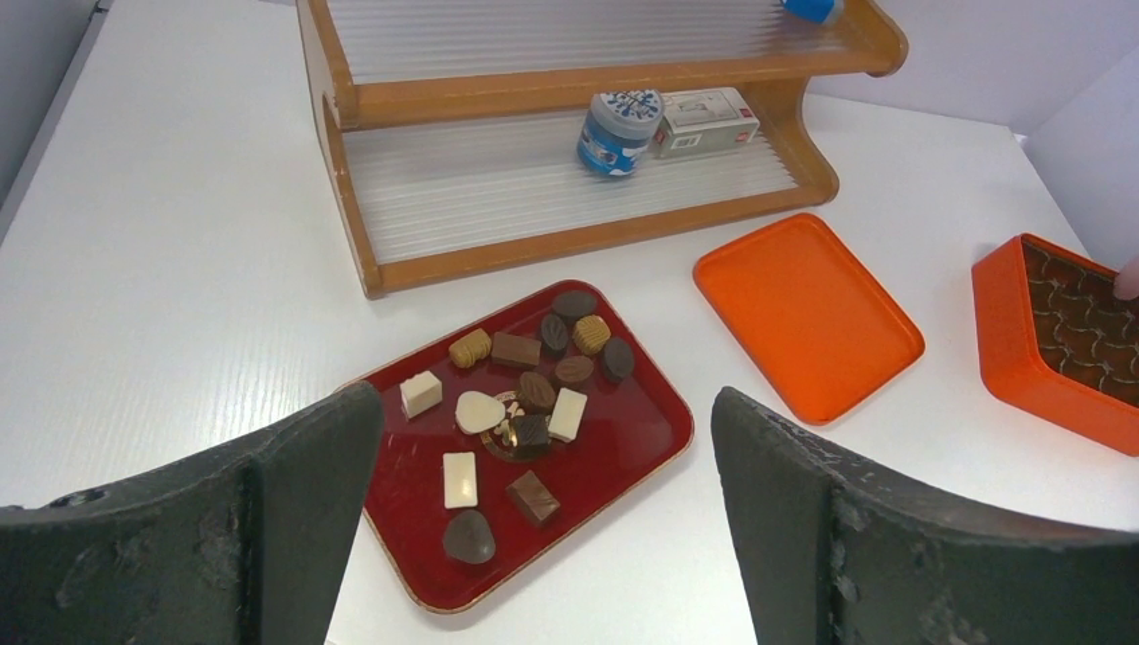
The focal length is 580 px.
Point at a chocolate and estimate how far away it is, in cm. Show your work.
Location: (535, 503)
Edge pixels: (517, 480), (549, 518)
Apparent span = √((549 − 517)² + (518 − 480)²) = 50 px
True span ≈ 3.3 cm
Distance from the camera = focal length × true span ÷ apparent span = 580 × 3.3 ÷ 50 = 38.3 cm
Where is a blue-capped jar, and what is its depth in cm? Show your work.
Location: (622, 120)
Edge pixels: (586, 118), (649, 139)
Apparent span = √((649 − 586)² + (139 − 118)²) = 66 px
True span ≈ 6.0 cm
Distance from the camera = focal length × true span ÷ apparent span = 580 × 6.0 ÷ 66 = 52.7 cm
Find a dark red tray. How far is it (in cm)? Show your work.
Location: (634, 436)
Edge pixels: (372, 525), (631, 335)
Apparent span = √((631 − 372)² + (525 − 335)²) = 321 px
True span ≈ 24.0 cm
Distance from the camera = focal length × true span ÷ apparent span = 580 × 24.0 ÷ 321 = 43.4 cm
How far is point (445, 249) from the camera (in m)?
0.487
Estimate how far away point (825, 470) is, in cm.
8.9
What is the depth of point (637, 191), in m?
0.572
